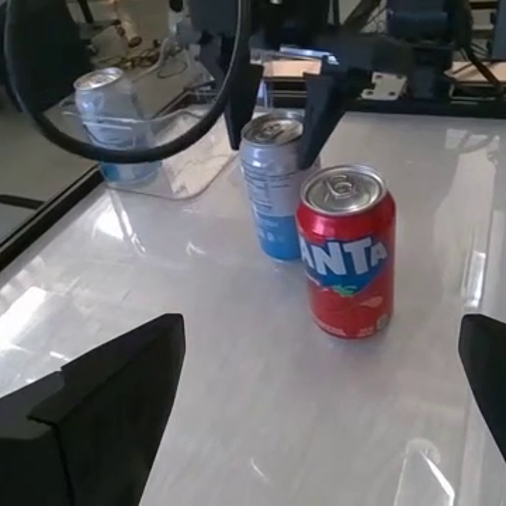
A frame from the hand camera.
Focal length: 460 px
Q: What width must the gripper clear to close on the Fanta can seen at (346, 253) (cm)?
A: about 6.1 cm
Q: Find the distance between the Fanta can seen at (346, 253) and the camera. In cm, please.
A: about 28.0 cm
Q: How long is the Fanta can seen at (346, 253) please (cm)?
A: about 12.5 cm
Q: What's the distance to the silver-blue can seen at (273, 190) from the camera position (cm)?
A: about 37.4 cm
